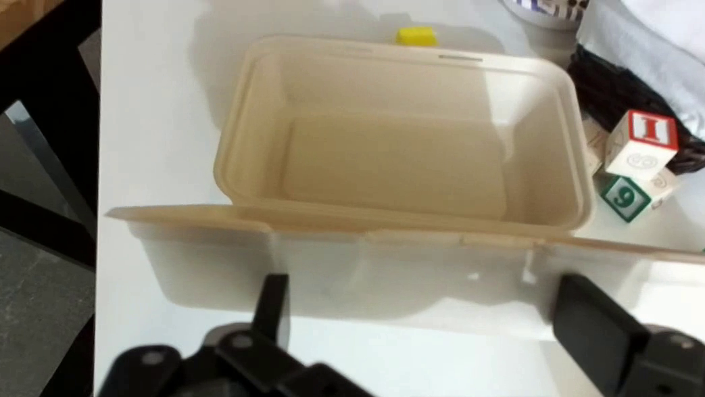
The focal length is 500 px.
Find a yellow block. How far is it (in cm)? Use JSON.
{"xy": [418, 34], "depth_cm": 39.7}
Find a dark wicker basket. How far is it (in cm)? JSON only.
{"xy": [613, 92], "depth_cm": 37.9}
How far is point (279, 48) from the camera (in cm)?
36.1
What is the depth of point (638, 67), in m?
0.344
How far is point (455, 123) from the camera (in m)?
0.395
